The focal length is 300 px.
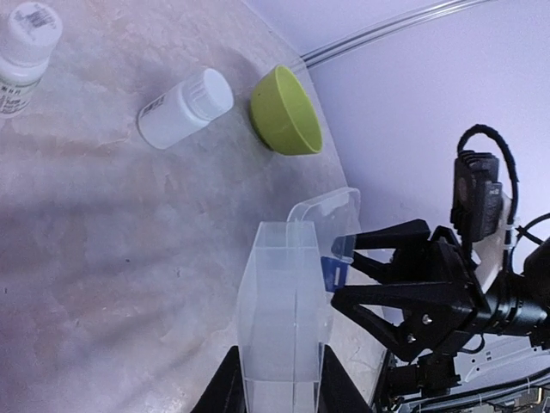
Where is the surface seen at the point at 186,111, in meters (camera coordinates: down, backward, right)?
(-0.055, -0.165, -0.051)

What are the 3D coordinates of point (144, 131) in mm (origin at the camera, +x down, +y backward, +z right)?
(-48, -178, -84)

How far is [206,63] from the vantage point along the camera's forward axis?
0.923ft

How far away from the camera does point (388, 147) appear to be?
2.310 ft

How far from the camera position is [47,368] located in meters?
0.089

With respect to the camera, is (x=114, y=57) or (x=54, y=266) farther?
(x=114, y=57)

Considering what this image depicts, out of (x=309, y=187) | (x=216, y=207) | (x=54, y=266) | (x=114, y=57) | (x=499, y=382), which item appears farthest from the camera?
(x=499, y=382)

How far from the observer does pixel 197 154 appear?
229mm

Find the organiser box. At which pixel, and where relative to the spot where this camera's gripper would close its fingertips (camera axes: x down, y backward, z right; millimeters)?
(284, 327), offset (-17, 14, 1)

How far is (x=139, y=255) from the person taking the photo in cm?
15.6

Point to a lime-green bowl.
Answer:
[288, 112]

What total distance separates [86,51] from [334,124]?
0.680 meters

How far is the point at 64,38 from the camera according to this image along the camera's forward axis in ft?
0.443

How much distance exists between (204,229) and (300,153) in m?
0.162

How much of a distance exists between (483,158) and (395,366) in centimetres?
58.0

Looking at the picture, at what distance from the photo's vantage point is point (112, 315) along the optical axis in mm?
128

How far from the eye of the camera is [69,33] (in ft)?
0.453

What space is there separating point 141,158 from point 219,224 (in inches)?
3.15

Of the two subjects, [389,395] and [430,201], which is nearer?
[389,395]
